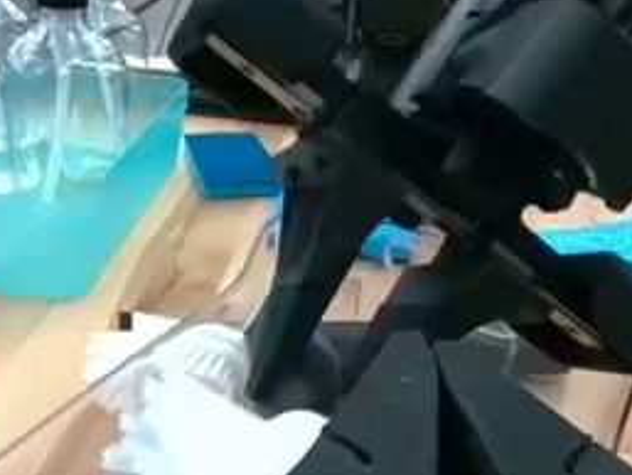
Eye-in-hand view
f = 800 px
Straight-line distance, the surface at x=485, y=286 to the surface at x=33, y=367: 28cm.
In this image, the depth of the surface at x=33, y=367 is roughly 44cm.
The camera sees the surface at x=485, y=286 at a depth of 26cm.
The real-world distance between the surface at x=424, y=13 and the surface at x=77, y=82 is approximately 27cm.
Between the surface at x=79, y=303 and the surface at x=456, y=134, the one that comes first in depth is the surface at x=456, y=134.
Between the surface at x=456, y=134 and the surface at x=79, y=303, the distance is 32cm.
Compared with the surface at x=399, y=134, the surface at x=77, y=82 is farther from the lens by 28cm.
The surface at x=424, y=13 is at a depth of 62cm.
